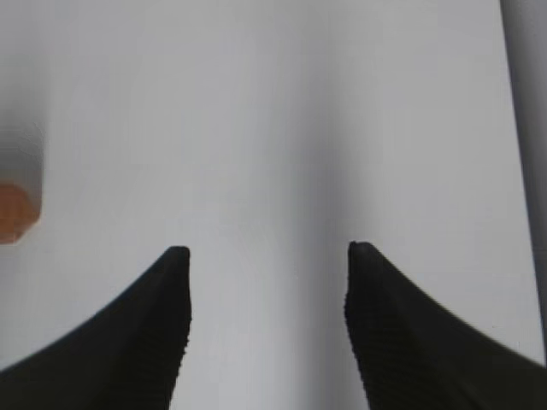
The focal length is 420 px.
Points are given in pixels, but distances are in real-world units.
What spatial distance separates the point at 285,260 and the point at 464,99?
25.7cm

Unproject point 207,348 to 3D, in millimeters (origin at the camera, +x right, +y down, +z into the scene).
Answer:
(-66, 153, 407)

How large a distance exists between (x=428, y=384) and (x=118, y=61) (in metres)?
0.458

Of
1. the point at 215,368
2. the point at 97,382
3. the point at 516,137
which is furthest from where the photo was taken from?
the point at 516,137

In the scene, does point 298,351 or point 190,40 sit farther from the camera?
point 190,40

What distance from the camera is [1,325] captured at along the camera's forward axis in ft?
1.331

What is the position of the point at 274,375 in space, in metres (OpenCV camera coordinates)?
(-0.001, 0.179, 0.405)

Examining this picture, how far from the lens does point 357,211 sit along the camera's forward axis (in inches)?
16.94

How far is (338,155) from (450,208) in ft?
0.418

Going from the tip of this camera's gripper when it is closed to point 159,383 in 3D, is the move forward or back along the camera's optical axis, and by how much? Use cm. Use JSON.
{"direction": "back", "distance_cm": 3.1}

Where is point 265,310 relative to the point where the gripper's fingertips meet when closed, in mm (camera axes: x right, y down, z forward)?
(-9, 94, 292)

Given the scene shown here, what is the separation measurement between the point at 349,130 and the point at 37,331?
36.8 centimetres

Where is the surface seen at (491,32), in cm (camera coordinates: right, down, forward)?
(23.7, -17.2, 46.4)

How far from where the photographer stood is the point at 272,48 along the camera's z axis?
456 millimetres

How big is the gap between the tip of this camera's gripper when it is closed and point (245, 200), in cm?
31.0

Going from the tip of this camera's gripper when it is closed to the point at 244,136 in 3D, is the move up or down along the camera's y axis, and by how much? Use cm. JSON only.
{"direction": "up", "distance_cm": 8.1}

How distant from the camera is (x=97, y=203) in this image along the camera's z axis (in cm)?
42.5

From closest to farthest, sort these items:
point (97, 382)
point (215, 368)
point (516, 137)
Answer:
point (97, 382) < point (215, 368) < point (516, 137)

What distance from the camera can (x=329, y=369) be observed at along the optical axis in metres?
0.407

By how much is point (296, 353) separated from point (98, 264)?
21.2cm

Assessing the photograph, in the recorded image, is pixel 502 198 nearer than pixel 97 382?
No

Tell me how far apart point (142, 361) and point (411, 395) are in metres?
0.049

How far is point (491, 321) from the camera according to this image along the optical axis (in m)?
0.416

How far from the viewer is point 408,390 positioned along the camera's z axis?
0.247 feet

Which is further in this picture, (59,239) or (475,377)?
(59,239)

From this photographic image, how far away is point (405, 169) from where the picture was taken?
438 mm

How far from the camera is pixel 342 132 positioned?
44.3 centimetres
